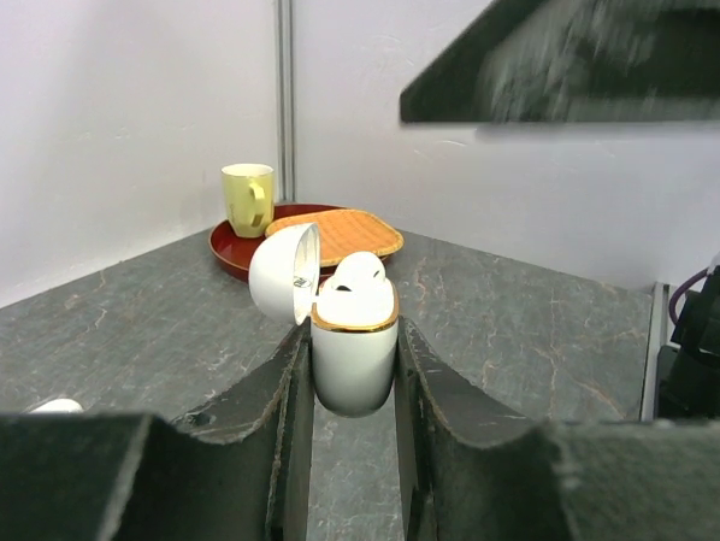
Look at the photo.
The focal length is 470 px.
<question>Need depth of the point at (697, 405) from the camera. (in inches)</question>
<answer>17.5 in</answer>
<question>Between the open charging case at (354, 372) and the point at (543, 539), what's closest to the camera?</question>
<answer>the point at (543, 539)</answer>
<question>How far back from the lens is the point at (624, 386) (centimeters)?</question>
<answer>50.6 cm</answer>
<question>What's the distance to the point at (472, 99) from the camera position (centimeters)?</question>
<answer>17.2 cm</answer>
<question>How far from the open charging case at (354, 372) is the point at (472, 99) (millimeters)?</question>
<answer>113 mm</answer>
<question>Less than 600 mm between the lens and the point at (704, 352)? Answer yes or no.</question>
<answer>yes</answer>
